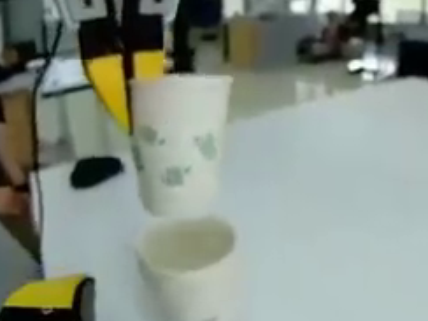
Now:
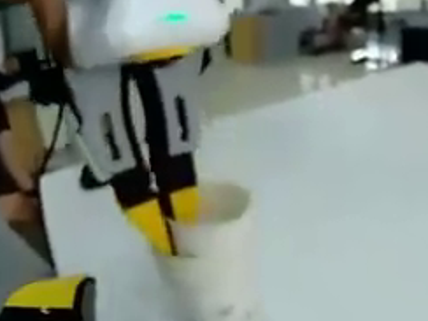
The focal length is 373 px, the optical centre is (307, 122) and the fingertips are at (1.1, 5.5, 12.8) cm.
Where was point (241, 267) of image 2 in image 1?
[226, 281]
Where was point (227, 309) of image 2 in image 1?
[210, 320]
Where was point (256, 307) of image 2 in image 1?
[240, 318]
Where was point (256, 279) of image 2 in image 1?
[242, 291]
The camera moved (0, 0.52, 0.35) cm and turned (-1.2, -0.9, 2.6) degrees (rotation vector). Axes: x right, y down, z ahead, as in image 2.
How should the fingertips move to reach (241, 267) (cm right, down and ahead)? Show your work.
Match in image 1: (226, 281)
Lens distortion: too large to triangulate
Estimated depth ≈ 22.2 cm
Right of the camera ≈ -4.2 cm
Down from the camera ≈ 9.2 cm
From the fingertips = (right, down, depth) - fingertips = (-4.2, 9.2, 22.2) - (1.1, 5.5, 12.8) = (-5.3, 3.7, 9.4) cm
Is that point where the fingertips would close? no
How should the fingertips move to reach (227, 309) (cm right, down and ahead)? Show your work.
Match in image 1: (210, 320)
Lens distortion: too large to triangulate
Estimated depth ≈ 22.5 cm
Right of the camera ≈ -5.4 cm
Down from the camera ≈ 12.6 cm
From the fingertips = (right, down, depth) - fingertips = (-5.4, 12.6, 22.5) - (1.1, 5.5, 12.8) = (-6.5, 7.1, 9.7) cm
Is that point where the fingertips would close? no
